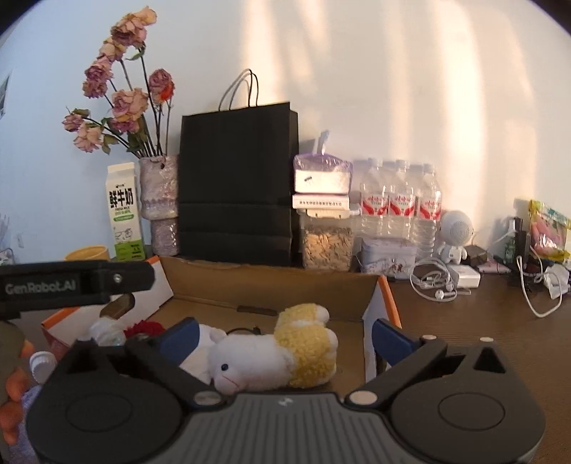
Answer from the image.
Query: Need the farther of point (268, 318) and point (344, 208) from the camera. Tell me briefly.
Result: Of point (268, 318) and point (344, 208), the more remote from the camera is point (344, 208).
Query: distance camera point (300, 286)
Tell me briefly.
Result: Point (300, 286) has a depth from the camera of 34.1 cm.
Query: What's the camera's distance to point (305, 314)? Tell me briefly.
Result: Point (305, 314) is at a depth of 25.7 cm.
